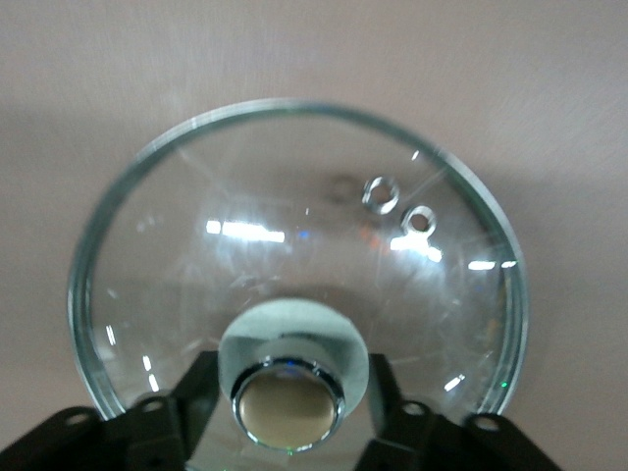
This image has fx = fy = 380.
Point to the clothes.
I can't spot any clothes.
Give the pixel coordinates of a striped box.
I'd need a view that shows the striped box, and this one doesn't.
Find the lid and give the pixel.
294,226
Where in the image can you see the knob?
287,397
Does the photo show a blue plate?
nope
